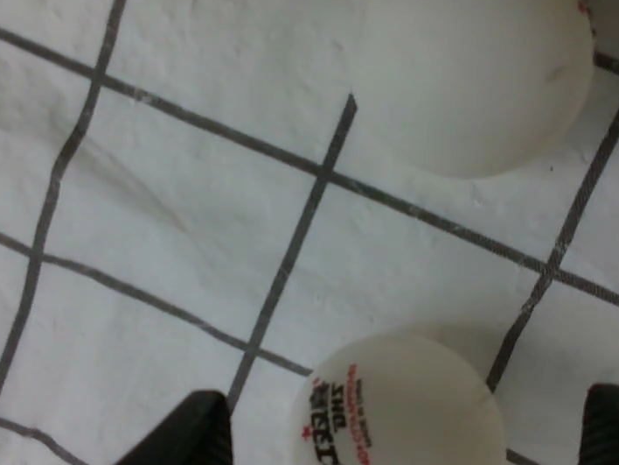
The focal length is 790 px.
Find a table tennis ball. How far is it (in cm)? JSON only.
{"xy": [469, 63], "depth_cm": 11.5}
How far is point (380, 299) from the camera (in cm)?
15.9
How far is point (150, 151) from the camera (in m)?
0.158
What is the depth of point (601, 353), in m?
0.157
